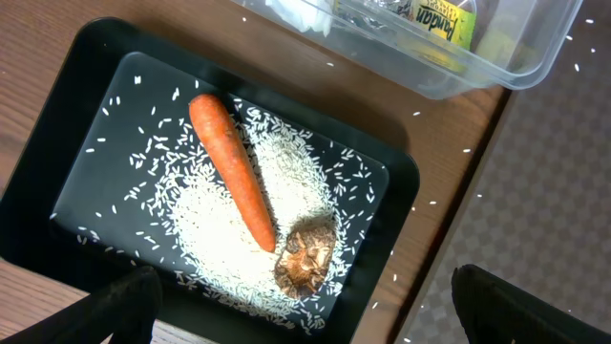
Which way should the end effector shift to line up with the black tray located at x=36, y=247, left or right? Left
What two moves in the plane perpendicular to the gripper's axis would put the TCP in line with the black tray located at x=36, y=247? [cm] 20.7 centimetres left, 8.4 centimetres down
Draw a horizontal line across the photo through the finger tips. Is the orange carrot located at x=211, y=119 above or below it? Above
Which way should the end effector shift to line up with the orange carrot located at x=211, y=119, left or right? Left
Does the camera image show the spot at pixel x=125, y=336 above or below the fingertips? Below
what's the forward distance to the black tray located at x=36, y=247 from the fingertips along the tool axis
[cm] 11.5 centimetres
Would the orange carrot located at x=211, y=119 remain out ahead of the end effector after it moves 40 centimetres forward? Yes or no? No
